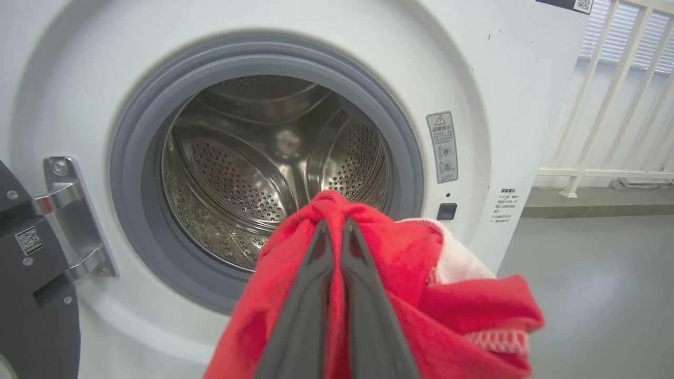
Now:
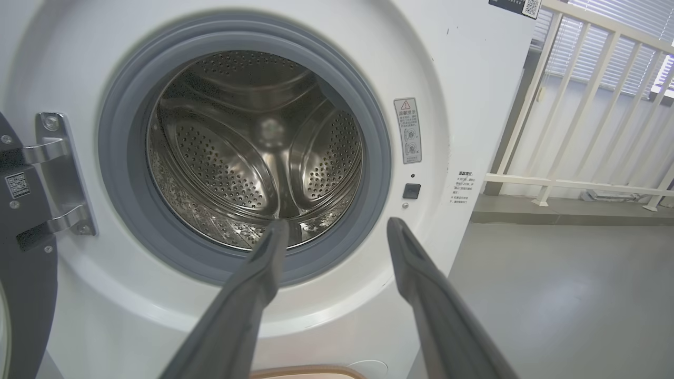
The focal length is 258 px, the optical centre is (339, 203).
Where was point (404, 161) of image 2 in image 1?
[439, 180]
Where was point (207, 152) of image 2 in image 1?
[224, 167]
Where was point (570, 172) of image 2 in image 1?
[600, 160]
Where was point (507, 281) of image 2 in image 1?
[539, 283]
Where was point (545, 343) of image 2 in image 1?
[585, 351]
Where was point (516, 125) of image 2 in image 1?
hidden
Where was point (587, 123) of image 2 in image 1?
[617, 108]
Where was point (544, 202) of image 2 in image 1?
[573, 193]
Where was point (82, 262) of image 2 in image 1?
[104, 303]
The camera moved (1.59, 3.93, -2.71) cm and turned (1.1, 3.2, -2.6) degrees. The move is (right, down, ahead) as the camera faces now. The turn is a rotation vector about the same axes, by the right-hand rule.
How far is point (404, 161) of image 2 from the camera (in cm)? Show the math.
Same point in image 1: (439, 180)
Lens distortion: small
Without the rotation = (439, 180) rotated by (-1.1, -3.2, 2.6) degrees = (423, 190)
Parallax in y = 190 - 161 = 29 px
Pixels from centre = 190 - 203 = -13 px
Depth = (focal length * move down - pixels from centre * move ahead) / parallax = (258 * 3.93 - (-13) * (-2.71)) / 29 = (1013.94 - 35.23) / 29 = 978.71 / 29 = 33.7 cm
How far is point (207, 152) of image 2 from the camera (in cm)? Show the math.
Same point in image 1: (224, 167)
Lens distortion: small
Without the rotation = (224, 167) rotated by (-1.1, -3.2, 2.6) degrees = (208, 166)
Parallax in y = 166 - 152 = 14 px
Pixels from centre = 166 - 203 = -37 px
Depth = (focal length * move down - pixels from centre * move ahead) / parallax = (258 * 3.93 - (-37) * (-2.71)) / 14 = (1013.94 - 100.27) / 14 = 913.67 / 14 = 65.3 cm
